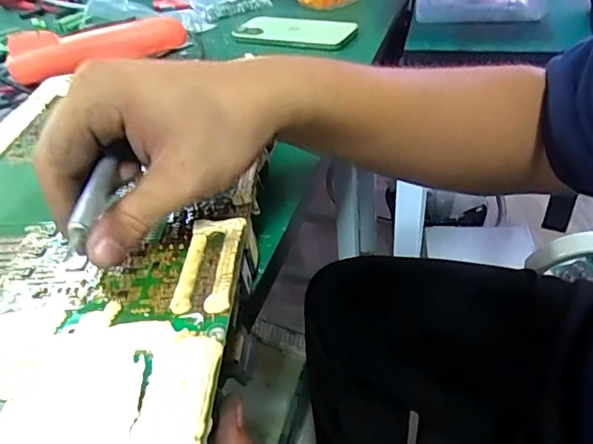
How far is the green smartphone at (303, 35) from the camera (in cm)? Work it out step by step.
Opposite edges: (236, 28), (353, 37)
Actual span parallel to the image plane ≈ 14.1 cm
Apparent span = √((353 − 236)² + (37 − 28)²) = 117 px
Focal length ≈ 500 px
Depth = focal length × actual span ÷ apparent span = 500 × 14.1 ÷ 117 = 60.3 cm
